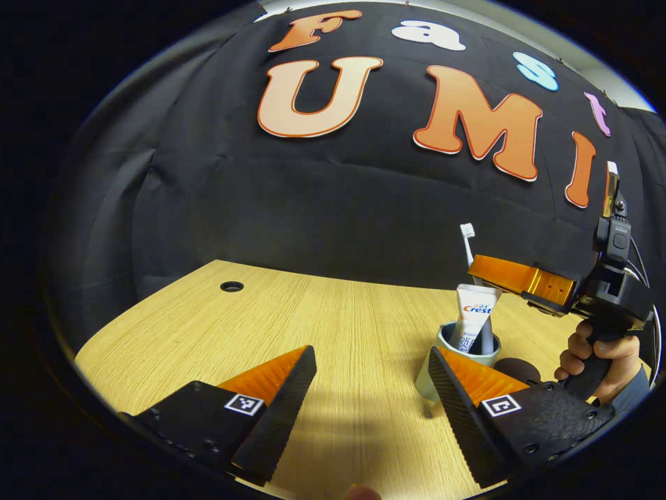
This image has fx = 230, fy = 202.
From the lens, the point at (501, 276) is about 17 cm away.
The scene depth at the point at (289, 217) is 57 cm.
As far as I can tell, the point at (304, 285) is 56 cm from the camera.
Measured from the camera, the closer of the point at (431, 167) and the point at (212, 322) is the point at (212, 322).
Measured point to point, the point at (304, 285) and the point at (289, 217) are 20 cm apart.
Looking through the camera, the point at (316, 107) is about 45 cm away.
The real-world distance between the point at (501, 276) and the point at (212, 322) is approximately 44 cm.
In camera coordinates, the point at (327, 226) has a depth of 56 cm.
